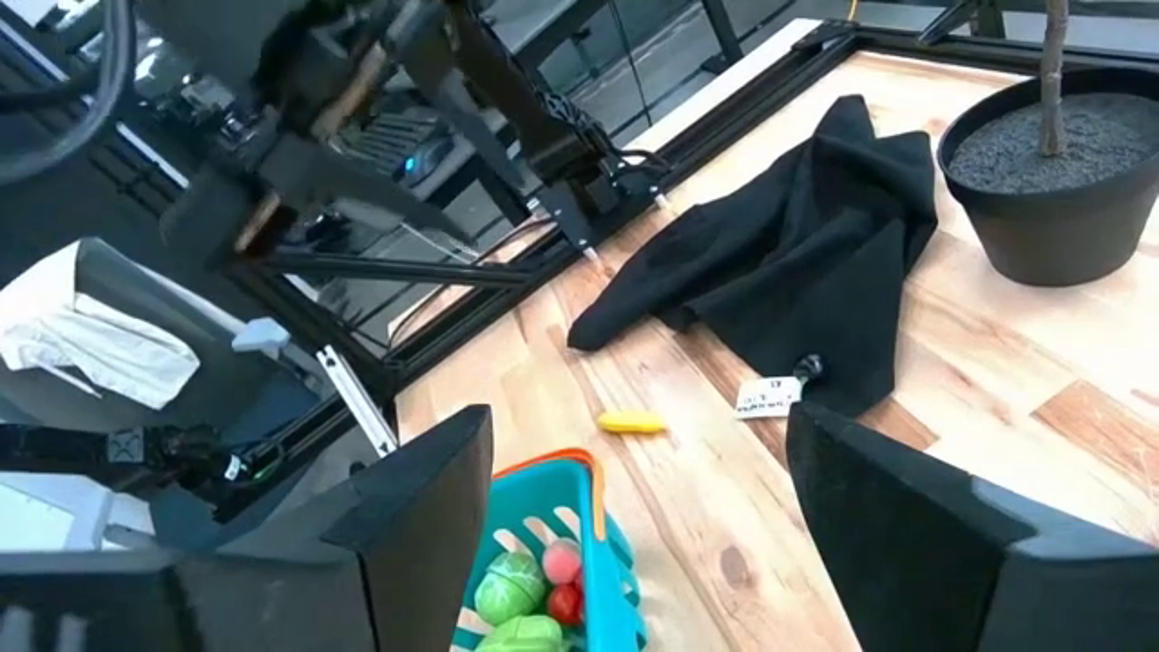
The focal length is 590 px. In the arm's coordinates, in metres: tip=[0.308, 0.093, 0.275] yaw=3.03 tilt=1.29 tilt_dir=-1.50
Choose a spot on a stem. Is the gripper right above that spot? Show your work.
Stem: pixel (1053, 138)
Where the gripper would land: below the image
Gap right in the image ≈ 0.201 m
Gap up in the image ≈ 0.275 m
Image right, in the arm's axes = (cos(yaw), sin(yaw)) = (cos(3.03), sin(3.03)) = (-0.994, 0.111)
Image up, in the arm's axes = (-sin(yaw), cos(yaw)) = (-0.111, -0.994)
Move = gap right * image right + gap up * image up = 0.201 * (-0.994, 0.111) + 0.275 * (-0.111, -0.994) = (-0.230, -0.251) m
Target = tip + move = (0.308, 0.093) + (-0.230, -0.251) = (0.078, -0.158) m
Distance to move = sqrt((-0.230)^2 + (-0.251)^2) = 0.340 m
Lined up (within 0.02 m)? 0.340 >= 0.02, so no
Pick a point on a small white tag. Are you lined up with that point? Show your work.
Small white tag: pixel (770, 395)
Where the gripper would land: below the image
Gap right in the image ≈ -0.021 m
Gap up in the image ≈ 0.242 m
Image right, in the arm's axes = (cos(yaw), sin(yaw)) = (cos(3.03), sin(3.03)) = (-0.994, 0.111)
Image up, in the arm's axes = (-sin(yaw), cos(yaw)) = (-0.111, -0.994)
Move = gap right * image right + gap up * image up = -0.021 * (-0.994, 0.111) + 0.242 * (-0.111, -0.994) = (-0.006, -0.243) m
Target = tip + move = (0.308, 0.093) + (-0.006, -0.243) = (0.302, -0.150) m
Distance to move = sqrt((-0.006)^2 + (-0.243)^2) = 0.243 m
Lined up (within 0.02 m)? 0.243 >= 0.02, so no
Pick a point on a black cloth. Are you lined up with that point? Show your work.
Black cloth: pixel (783, 261)
Where the gripper would land: below the image
Gap right in the image ≈ 0.028 m
Gap up in the image ≈ 0.343 m
Image right, in the arm's axes = (cos(yaw), sin(yaw)) = (cos(3.03), sin(3.03)) = (-0.994, 0.111)
Image up, in the arm's axes = (-sin(yaw), cos(yaw)) = (-0.111, -0.994)
Move = gap right * image right + gap up * image up = 0.028 * (-0.994, 0.111) + 0.343 * (-0.111, -0.994) = (-0.066, -0.338) m
Target = tip + move = (0.308, 0.093) + (-0.066, -0.338) = (0.242, -0.245) m
Distance to move = sqrt((-0.066)^2 + (-0.338)^2) = 0.344 m
Lined up (within 0.02 m)? 0.344 >= 0.02, so no
